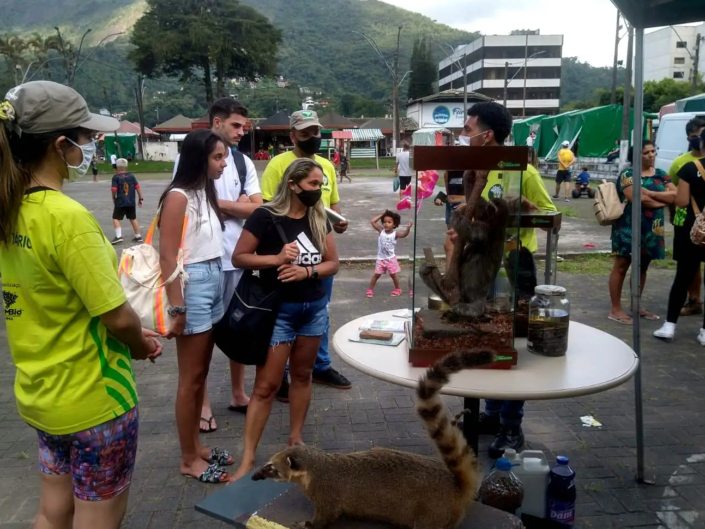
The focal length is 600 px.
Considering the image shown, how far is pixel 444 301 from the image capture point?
9.00 feet

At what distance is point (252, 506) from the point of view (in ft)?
7.88

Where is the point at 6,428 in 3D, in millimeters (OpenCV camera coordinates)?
(-2425, 1148, 4192)

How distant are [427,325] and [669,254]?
808 centimetres

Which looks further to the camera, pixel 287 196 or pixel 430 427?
pixel 287 196

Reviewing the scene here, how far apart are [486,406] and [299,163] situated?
2.06 metres

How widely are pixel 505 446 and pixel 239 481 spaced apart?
1773mm

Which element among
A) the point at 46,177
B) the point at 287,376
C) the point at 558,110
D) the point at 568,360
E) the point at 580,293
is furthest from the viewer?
the point at 558,110

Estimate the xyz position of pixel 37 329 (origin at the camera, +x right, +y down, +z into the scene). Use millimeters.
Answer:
(-1014, 209, 1916)

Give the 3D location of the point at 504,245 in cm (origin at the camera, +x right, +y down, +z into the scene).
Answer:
(69, -9, 271)

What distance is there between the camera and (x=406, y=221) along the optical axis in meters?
10.5

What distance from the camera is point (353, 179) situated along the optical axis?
29545 millimetres

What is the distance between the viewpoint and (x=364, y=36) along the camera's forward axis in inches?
1049

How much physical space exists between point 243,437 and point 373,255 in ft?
22.3

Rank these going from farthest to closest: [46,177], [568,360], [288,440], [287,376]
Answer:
[287,376]
[288,440]
[568,360]
[46,177]

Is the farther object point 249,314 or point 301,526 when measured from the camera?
point 249,314

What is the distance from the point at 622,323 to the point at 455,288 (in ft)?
14.4

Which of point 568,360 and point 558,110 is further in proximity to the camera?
point 558,110

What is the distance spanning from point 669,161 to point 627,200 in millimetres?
11114

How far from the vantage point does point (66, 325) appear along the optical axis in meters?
1.91

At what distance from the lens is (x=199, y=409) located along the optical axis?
3401 millimetres

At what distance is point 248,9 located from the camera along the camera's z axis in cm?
5267

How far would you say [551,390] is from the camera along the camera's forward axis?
244 cm
